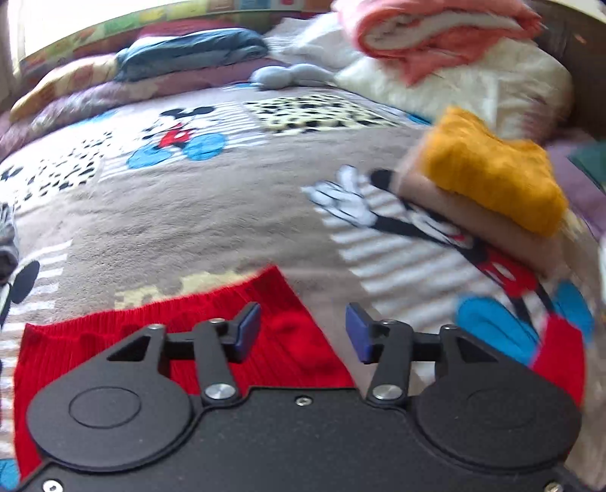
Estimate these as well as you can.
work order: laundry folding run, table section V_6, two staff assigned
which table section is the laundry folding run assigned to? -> the laundry folding run is assigned to table section V_6.
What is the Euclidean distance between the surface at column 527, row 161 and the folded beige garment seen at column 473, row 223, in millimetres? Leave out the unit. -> 109
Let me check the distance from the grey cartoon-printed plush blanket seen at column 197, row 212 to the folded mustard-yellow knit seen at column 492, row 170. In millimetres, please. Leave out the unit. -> 335
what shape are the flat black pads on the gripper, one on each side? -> round, like discs
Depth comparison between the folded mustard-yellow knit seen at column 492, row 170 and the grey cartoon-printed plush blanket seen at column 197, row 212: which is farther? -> grey cartoon-printed plush blanket
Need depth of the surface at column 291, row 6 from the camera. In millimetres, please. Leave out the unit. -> 1106
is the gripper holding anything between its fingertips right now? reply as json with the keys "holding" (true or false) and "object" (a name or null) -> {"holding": false, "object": null}
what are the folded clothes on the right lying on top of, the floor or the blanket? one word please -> blanket
